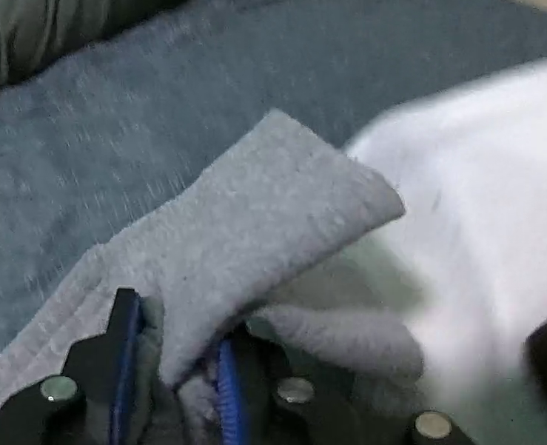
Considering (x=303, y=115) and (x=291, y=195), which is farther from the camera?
(x=303, y=115)

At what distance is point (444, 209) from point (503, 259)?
3.3 centimetres

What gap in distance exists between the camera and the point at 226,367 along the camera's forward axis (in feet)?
0.30

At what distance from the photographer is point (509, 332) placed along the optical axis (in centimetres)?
13.7

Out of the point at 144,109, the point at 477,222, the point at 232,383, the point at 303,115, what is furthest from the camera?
the point at 144,109

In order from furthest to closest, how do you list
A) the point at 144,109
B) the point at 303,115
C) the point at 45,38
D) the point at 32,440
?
1. the point at 45,38
2. the point at 144,109
3. the point at 303,115
4. the point at 32,440

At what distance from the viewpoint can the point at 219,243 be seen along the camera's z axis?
112 mm

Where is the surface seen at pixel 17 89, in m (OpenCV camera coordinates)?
(-0.364, -0.191, 0.560)

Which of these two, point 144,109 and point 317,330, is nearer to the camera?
point 317,330

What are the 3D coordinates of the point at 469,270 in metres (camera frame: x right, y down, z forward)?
(0.074, 0.018, 0.157)

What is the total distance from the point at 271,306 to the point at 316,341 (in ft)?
0.05

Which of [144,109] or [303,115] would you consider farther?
[144,109]

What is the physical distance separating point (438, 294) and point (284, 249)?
0.285 feet

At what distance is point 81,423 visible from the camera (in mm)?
70

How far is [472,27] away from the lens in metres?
0.44

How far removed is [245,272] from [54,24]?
2.038 feet

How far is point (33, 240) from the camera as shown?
1.147 feet

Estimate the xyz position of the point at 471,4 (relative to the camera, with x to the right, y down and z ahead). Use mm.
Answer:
(254, -250, 469)

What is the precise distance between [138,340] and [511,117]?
0.17m

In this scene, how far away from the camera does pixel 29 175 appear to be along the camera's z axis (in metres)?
0.42

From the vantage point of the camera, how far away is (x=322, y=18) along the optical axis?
0.52 meters

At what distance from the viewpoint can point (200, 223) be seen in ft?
0.40

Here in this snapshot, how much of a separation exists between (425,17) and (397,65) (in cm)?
10.8
